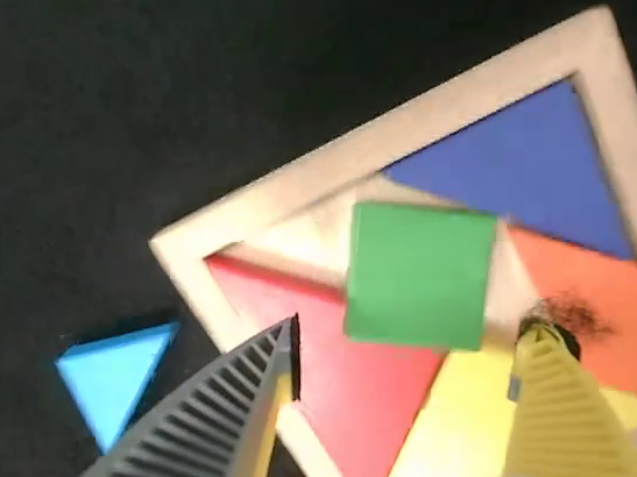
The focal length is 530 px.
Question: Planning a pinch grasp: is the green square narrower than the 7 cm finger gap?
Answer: yes

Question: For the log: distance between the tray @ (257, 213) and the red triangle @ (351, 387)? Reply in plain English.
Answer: From the tray to the red triangle it is 5.5 cm.

